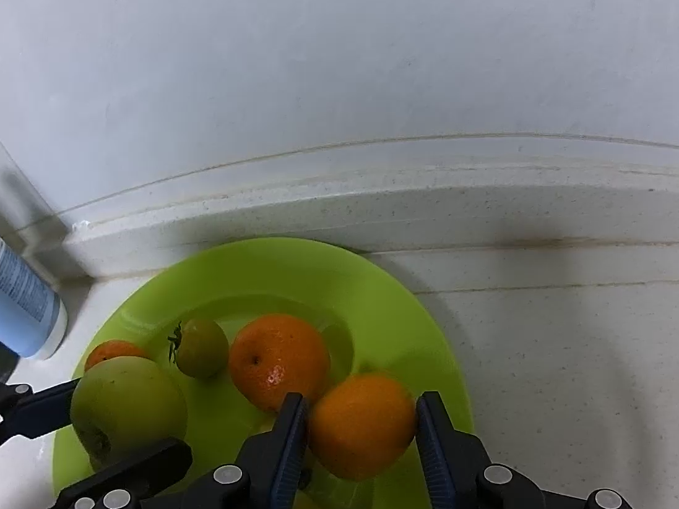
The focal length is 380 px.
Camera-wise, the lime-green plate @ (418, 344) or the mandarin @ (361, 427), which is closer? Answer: mandarin
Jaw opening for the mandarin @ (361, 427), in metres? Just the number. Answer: 0.034
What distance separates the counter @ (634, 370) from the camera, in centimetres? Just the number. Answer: 14.9
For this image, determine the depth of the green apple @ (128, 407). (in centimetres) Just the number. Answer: 11.7
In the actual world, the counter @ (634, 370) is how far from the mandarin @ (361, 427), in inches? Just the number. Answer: 5.6
